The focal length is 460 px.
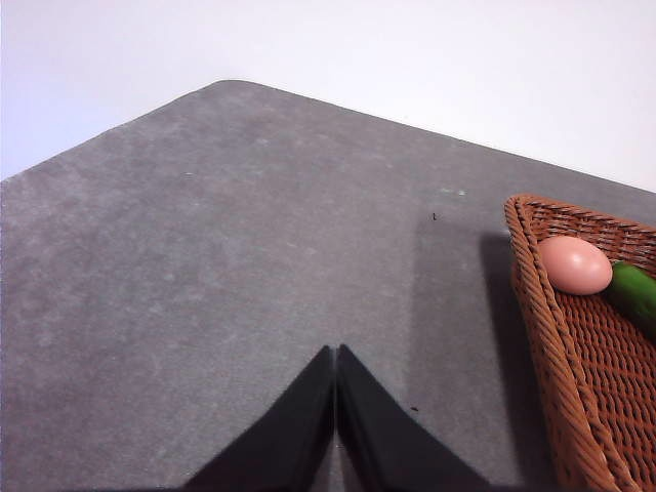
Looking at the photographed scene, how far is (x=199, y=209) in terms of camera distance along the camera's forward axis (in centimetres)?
39.5

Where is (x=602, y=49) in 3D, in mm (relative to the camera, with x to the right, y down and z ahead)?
(357, -264, 626)

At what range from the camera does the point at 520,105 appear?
679 millimetres

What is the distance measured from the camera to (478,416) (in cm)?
27.2

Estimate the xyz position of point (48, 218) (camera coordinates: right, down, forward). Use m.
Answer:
(-0.210, -0.020, 0.343)

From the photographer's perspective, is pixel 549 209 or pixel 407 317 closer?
pixel 407 317

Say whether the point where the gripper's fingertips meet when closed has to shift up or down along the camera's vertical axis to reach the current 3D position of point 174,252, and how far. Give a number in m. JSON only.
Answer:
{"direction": "up", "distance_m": 0.025}

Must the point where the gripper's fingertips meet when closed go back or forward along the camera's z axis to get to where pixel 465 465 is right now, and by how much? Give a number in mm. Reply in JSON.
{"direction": "back", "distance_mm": 52}

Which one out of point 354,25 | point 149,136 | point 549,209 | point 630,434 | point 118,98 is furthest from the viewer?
point 118,98

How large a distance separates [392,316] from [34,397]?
215 mm

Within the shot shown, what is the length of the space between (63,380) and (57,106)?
714 mm

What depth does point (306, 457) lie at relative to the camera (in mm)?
81

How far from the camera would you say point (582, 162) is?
2.309ft

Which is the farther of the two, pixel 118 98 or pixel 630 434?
pixel 118 98

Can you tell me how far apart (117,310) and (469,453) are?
218 millimetres

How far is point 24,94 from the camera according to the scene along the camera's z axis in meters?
0.784

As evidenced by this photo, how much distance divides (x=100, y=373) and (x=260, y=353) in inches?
3.34

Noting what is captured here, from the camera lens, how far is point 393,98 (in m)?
0.708

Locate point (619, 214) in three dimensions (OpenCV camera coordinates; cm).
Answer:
(35.7, -4.0, 58.8)

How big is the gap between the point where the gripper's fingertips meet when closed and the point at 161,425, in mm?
146

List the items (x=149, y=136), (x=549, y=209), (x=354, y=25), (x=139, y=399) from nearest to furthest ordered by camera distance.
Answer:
(x=139, y=399)
(x=549, y=209)
(x=149, y=136)
(x=354, y=25)

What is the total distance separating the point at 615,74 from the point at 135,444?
2.340 ft

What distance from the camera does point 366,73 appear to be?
2.280ft

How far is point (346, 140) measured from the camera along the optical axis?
0.609 metres

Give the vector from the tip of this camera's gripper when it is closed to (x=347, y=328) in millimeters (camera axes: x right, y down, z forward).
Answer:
(7, 25, 189)

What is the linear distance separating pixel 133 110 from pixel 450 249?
1.998ft

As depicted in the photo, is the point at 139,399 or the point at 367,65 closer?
the point at 139,399
